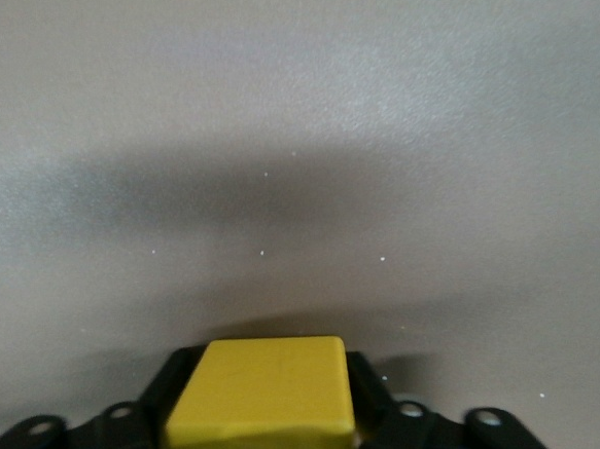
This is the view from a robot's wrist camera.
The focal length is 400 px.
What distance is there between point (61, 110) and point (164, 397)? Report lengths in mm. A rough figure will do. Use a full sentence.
Measured in 3D, the distance from point (61, 110) to point (164, 397) is 104 mm.

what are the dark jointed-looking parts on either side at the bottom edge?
probably the gripper's fingers

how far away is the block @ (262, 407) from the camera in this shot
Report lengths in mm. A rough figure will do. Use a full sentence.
The depth at the block @ (262, 407) is 112 mm.

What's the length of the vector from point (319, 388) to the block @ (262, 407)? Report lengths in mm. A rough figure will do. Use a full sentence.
The 3D distance between point (319, 388) and the block @ (262, 407) comes to 18 mm.

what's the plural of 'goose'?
geese

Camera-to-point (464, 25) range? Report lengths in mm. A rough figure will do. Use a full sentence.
From the viewpoint of this photo, point (464, 25) is 128 mm away.

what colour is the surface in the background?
grey

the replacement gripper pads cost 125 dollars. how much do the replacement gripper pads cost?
125 dollars

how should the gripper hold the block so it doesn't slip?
grip it firmly by opposite sides

